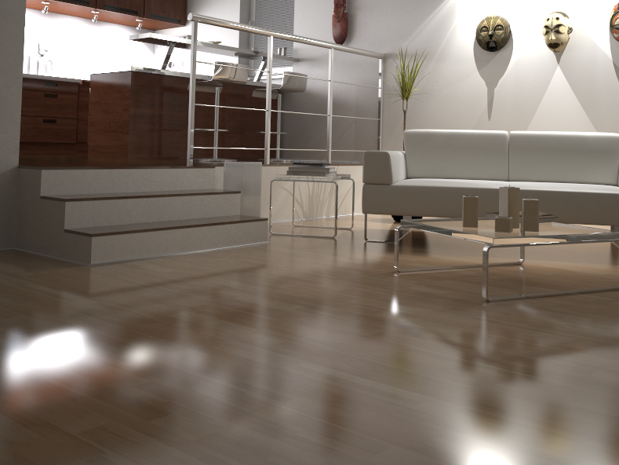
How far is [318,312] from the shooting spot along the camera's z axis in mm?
2555

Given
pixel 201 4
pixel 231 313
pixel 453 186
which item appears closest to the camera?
pixel 231 313

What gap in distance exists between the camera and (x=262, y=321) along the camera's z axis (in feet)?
7.90

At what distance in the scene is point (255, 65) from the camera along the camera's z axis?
7653 millimetres

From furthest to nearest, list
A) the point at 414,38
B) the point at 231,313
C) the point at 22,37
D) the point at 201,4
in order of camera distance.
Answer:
the point at 201,4 → the point at 414,38 → the point at 22,37 → the point at 231,313

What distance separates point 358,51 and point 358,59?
20.5 inches

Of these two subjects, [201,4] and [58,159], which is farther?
[201,4]

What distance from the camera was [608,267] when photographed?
3.65 metres

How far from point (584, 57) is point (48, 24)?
569 cm

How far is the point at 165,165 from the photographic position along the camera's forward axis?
14.6 feet

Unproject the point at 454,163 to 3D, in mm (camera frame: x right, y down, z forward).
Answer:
(1000, -469, 4700)

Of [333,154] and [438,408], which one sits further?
[333,154]

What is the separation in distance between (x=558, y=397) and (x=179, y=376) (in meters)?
0.94

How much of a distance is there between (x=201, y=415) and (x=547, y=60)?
4.63m

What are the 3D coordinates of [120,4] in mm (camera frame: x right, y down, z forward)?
(-2129, -2537, 7462)

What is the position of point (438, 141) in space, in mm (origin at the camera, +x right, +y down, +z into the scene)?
(900, -628, 4750)

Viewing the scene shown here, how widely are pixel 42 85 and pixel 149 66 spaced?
1.90m

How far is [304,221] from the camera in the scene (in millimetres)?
5515

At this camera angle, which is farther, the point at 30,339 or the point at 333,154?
the point at 333,154

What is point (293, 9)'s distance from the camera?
7220 millimetres

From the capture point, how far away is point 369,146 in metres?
6.53

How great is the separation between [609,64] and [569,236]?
2722 mm

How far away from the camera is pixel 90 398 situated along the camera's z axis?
1689 millimetres
